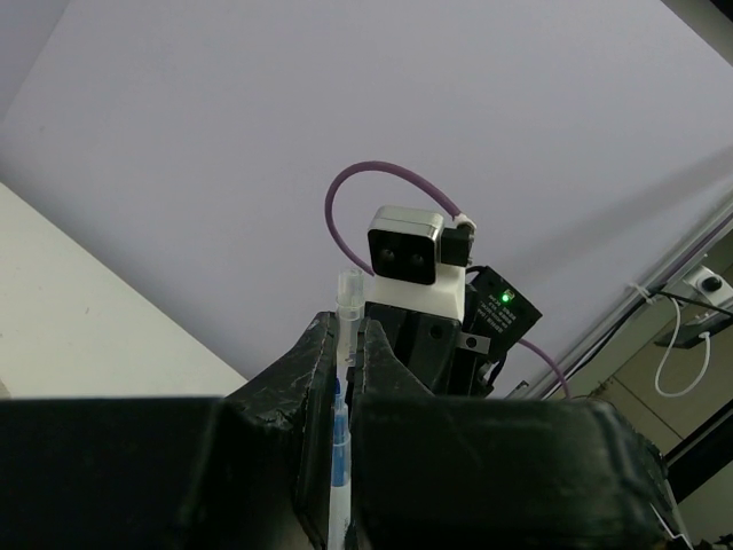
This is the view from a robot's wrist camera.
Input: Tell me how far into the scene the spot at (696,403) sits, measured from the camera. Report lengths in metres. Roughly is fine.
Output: Roughly 2.84 metres from the viewpoint.
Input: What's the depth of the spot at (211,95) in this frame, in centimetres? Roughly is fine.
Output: Close to 72 centimetres.
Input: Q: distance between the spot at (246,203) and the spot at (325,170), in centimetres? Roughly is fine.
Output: Roughly 15 centimetres in a straight line.
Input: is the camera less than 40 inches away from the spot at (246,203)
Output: Yes
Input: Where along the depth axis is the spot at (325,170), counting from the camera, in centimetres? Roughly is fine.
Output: The depth is 73 centimetres.
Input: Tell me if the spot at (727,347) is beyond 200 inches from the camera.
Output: No
